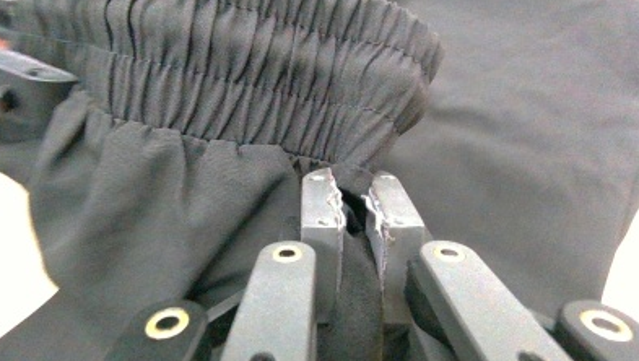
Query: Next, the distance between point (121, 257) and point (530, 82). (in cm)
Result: Around 23.0 cm.
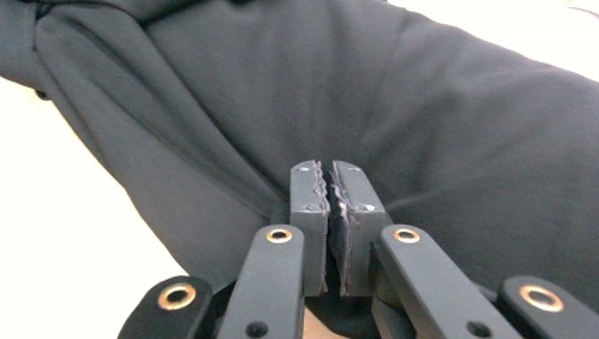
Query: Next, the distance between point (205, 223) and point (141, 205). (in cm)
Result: Around 2.7 cm.
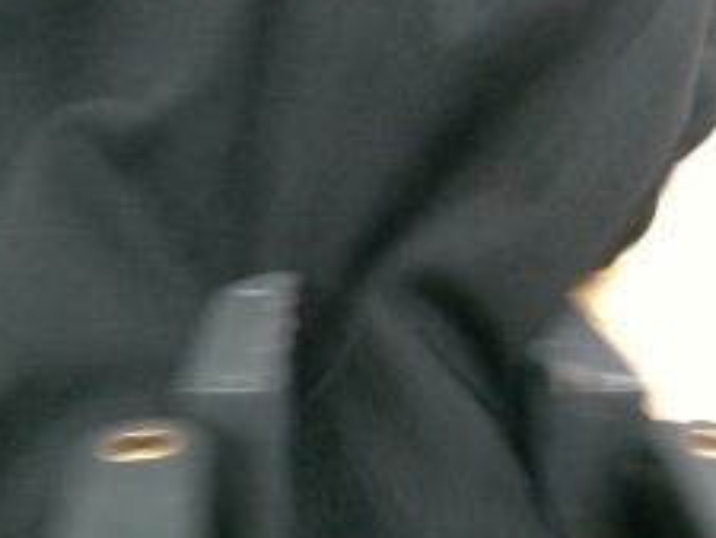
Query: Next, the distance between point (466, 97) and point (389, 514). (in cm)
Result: Around 5.8 cm.
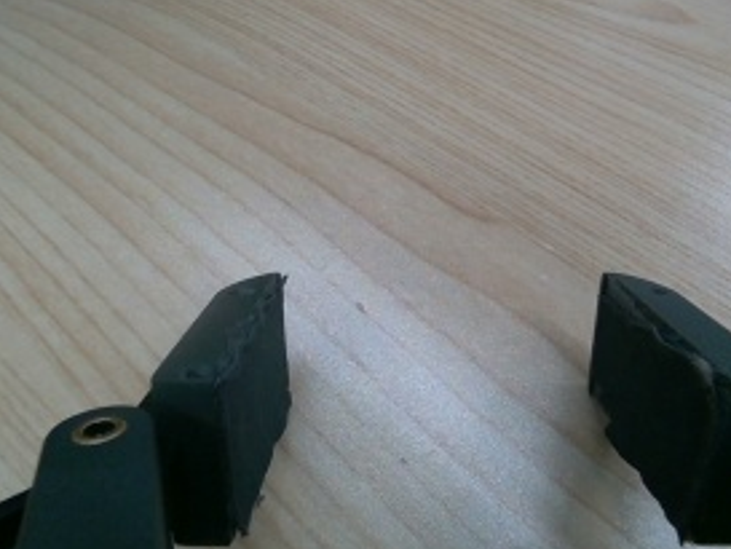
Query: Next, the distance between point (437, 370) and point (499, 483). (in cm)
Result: Around 2.3 cm.
